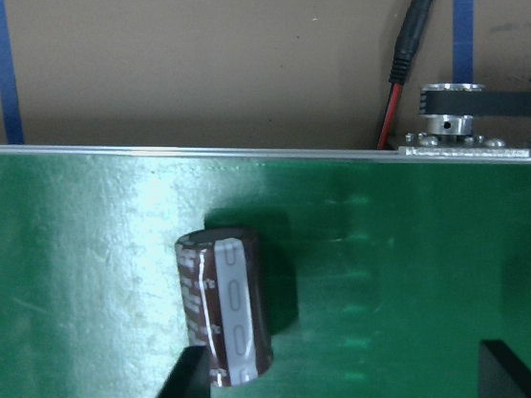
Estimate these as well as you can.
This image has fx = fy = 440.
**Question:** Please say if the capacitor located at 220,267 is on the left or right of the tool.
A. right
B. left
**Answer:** B.

